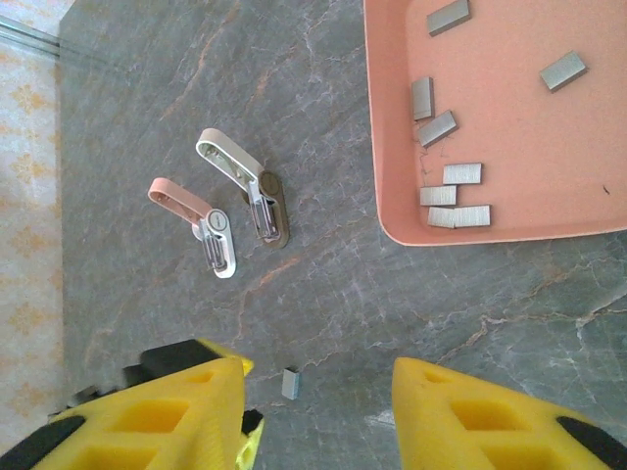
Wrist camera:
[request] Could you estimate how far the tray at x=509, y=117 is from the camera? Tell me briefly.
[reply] The camera sees the tray at x=509, y=117 at a depth of 22.0 centimeters.
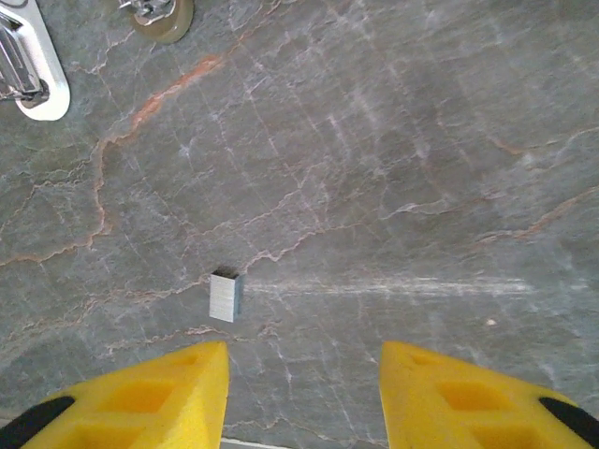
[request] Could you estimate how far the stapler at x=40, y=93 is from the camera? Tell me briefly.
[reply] The camera sees the stapler at x=40, y=93 at a depth of 16.7 centimeters.
